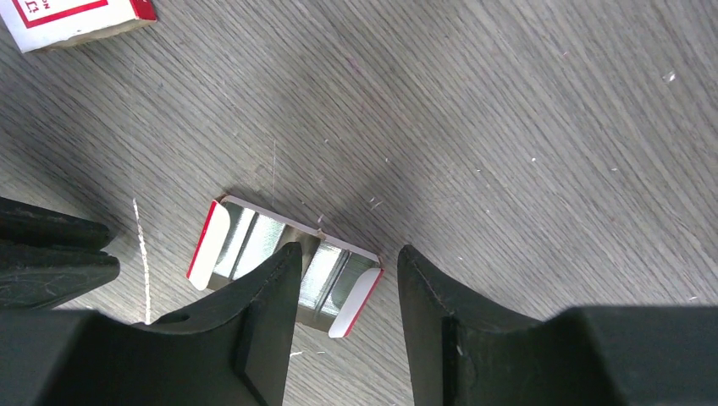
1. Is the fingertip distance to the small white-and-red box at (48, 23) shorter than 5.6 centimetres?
no
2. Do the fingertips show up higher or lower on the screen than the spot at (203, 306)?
higher
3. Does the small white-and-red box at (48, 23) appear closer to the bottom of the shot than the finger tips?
no
